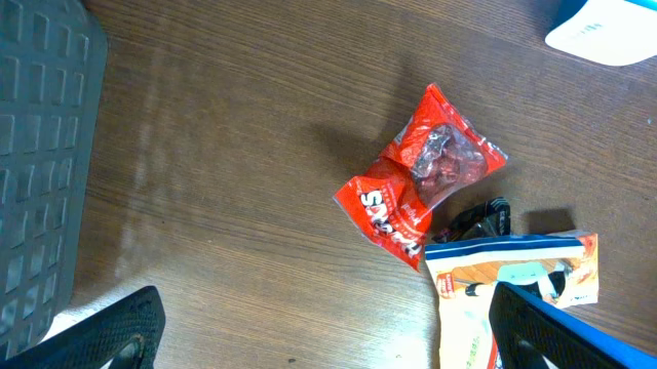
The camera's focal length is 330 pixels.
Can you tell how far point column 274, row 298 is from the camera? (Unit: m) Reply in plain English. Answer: Estimated at 0.361 m.
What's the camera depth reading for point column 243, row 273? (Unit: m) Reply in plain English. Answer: Estimated at 0.357 m.
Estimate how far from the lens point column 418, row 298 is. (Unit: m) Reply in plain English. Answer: 0.364 m.
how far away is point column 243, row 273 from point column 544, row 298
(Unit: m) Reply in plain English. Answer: Somewhere around 0.290 m.
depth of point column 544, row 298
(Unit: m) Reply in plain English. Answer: Point column 544, row 298 sits about 0.293 m away.
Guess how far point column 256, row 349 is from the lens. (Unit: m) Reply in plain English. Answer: The camera is 0.370 m from point column 256, row 349.
